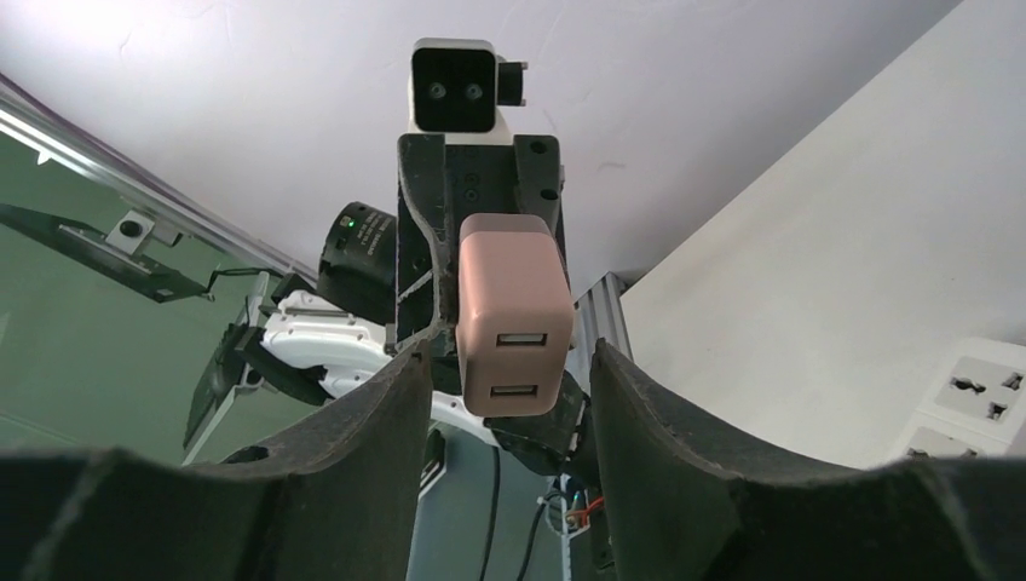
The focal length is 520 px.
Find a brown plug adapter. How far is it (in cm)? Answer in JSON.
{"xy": [514, 327], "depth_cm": 12.2}
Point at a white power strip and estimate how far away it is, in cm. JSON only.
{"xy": [967, 423], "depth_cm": 28.6}
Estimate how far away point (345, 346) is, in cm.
43.2
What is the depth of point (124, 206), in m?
0.718
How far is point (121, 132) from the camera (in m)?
0.667
